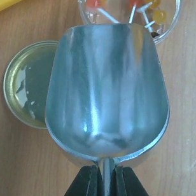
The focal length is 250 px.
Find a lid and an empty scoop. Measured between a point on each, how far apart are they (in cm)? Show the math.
Lid: at (28, 91), depth ≈ 24.7 cm
Empty scoop: at (107, 97), depth ≈ 11.2 cm
Gap across the image ≈ 7.7 cm
Depth gap = 24.7 - 11.2 = 13.5 cm
Straight-line distance = √(gap across the image² + depth gap²) = √(7.7² + 13.5²) = 15.5 cm
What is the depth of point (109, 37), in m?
0.13
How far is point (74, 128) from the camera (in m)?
0.11
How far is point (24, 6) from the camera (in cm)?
25.8
